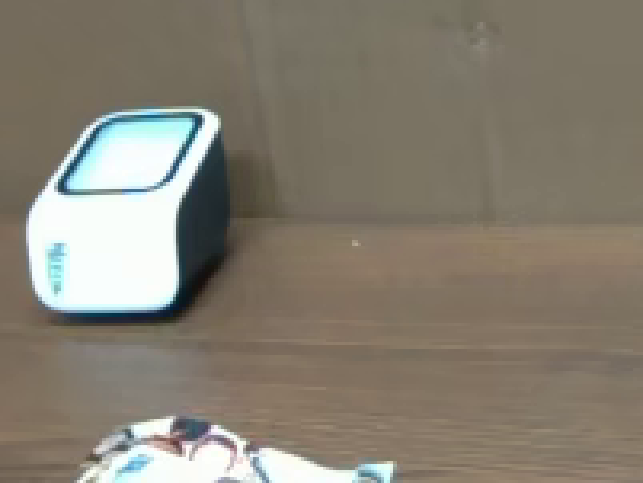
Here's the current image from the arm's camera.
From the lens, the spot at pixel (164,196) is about 0.58 meters away.
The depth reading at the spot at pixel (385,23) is 0.62 meters.
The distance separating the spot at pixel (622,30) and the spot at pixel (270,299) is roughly 0.25 meters.
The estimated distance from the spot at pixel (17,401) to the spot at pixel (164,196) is 0.13 meters.
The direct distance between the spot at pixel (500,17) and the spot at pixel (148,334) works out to 0.27 meters.
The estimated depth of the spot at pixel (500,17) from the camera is 0.59 meters.
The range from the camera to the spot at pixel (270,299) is 0.59 meters.
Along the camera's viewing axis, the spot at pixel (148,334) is 0.58 meters out.
